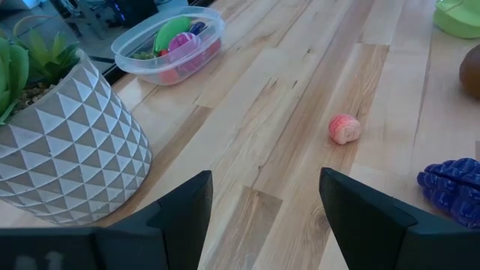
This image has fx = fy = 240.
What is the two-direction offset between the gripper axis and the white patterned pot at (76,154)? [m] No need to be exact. left: 0.14; down: 0.02
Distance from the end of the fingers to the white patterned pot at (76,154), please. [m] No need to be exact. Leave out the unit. 0.16
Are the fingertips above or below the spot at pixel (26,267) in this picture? above
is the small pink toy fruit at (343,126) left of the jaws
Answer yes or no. no
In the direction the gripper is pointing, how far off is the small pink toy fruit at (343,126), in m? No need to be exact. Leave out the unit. 0.12
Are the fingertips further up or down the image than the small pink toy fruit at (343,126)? down
